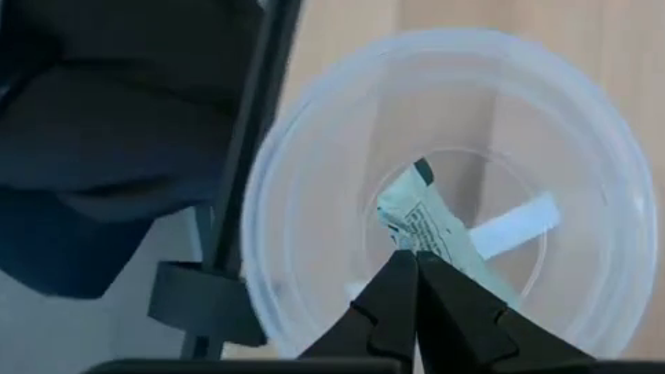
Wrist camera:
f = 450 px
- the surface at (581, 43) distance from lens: 0.157 m
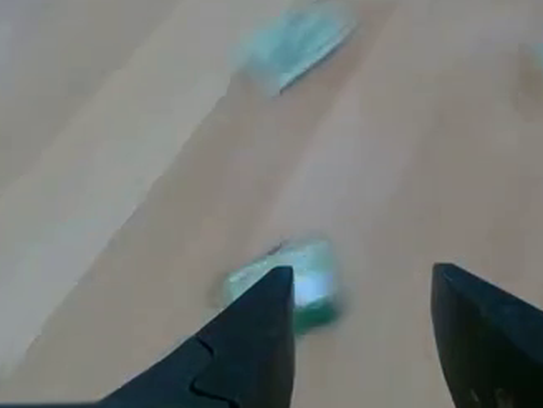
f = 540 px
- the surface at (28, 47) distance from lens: 0.250 m
